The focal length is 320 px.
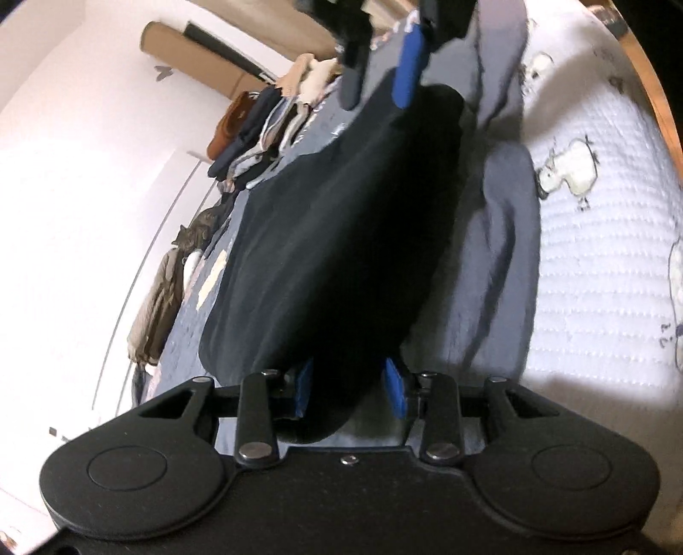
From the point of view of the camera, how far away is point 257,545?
3.5 centimetres

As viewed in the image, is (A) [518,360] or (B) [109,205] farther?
(B) [109,205]

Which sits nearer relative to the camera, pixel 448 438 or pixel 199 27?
pixel 448 438

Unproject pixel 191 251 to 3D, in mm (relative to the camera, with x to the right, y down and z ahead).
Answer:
(-859, -164, 1569)

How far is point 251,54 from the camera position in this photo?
63.55 inches

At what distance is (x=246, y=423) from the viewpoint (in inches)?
2.74

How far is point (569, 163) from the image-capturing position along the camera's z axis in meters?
0.159

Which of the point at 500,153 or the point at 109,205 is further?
the point at 109,205

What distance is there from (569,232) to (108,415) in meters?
2.202

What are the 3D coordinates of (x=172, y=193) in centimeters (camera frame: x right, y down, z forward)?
(-112.1, -55.5, 173.5)

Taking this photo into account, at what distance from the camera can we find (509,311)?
0.156 meters

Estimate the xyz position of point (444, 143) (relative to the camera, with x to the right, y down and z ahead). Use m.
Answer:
(0.067, -0.098, 0.205)

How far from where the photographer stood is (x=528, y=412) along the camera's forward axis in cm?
7.6

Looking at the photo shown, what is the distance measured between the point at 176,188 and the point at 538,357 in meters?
2.104

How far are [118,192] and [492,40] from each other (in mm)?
2086

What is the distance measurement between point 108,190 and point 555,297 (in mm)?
2205

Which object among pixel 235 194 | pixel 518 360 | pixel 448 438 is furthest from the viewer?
pixel 235 194

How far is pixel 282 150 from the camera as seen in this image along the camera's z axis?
0.862 meters

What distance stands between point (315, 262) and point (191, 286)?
143.1 cm

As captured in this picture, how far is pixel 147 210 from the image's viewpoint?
164.6 centimetres

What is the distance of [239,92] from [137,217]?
42.71 inches

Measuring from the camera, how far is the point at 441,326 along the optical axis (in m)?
0.173

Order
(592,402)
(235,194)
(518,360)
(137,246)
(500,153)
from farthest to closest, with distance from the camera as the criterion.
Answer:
(137,246), (235,194), (500,153), (518,360), (592,402)
